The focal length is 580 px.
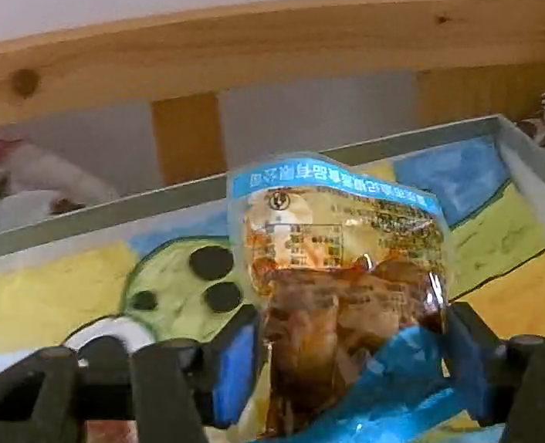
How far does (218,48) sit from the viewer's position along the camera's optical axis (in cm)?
35.1

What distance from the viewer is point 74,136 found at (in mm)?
372

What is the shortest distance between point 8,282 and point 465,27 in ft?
1.084

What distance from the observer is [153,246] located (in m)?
0.308

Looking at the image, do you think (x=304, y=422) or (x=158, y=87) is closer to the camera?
(x=304, y=422)

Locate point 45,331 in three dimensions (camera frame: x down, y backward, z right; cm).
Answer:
(5.8, -27.8, -11.9)

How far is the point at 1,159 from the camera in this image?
14.22 inches

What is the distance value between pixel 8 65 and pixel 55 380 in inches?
12.22

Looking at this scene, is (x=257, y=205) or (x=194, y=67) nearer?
(x=257, y=205)

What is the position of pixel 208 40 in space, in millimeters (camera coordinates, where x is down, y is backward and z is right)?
(-113, -348, -43)

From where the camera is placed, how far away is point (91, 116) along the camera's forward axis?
36.5 centimetres

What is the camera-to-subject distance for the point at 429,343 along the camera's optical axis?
0.140m

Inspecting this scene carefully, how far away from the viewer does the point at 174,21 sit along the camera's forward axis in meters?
0.340

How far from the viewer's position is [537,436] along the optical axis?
67 millimetres

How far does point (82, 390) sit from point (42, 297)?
0.216 m

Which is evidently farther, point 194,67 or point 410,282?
point 194,67
